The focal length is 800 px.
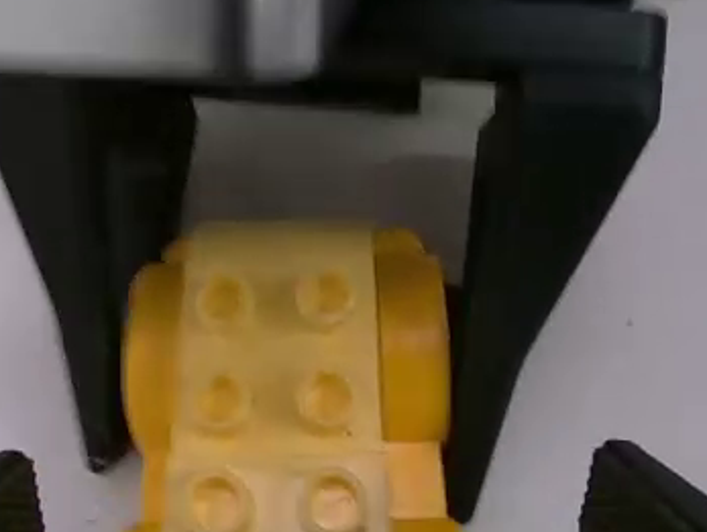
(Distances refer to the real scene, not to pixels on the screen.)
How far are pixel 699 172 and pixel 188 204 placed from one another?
11.9 cm

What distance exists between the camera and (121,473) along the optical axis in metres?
0.159

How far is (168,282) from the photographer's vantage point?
0.139 metres

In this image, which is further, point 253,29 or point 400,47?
point 400,47

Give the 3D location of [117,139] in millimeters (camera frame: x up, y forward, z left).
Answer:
(22, 133, 41)

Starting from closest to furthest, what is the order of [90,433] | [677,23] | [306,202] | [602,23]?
1. [602,23]
2. [90,433]
3. [306,202]
4. [677,23]

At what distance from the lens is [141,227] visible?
148 millimetres

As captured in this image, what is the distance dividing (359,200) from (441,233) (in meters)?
0.020

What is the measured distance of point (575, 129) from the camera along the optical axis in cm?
11.1

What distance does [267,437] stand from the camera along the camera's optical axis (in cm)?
12.2

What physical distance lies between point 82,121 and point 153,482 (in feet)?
0.192

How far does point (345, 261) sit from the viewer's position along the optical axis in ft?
0.443

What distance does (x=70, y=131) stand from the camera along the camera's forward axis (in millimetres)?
121

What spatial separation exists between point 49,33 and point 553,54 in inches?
2.78

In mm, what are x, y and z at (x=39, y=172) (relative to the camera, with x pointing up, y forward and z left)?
(15, 125, 51)

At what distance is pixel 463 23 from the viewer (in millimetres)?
109

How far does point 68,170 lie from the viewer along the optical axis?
12.4 cm

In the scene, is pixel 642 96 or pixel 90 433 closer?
pixel 642 96

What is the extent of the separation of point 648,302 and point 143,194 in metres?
0.107

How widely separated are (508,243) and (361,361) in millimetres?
29

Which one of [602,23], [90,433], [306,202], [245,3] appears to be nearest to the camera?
[245,3]

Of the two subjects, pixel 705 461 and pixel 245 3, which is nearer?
pixel 245 3

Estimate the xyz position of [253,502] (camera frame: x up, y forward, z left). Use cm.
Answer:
(-3.4, 11.7, 1.5)
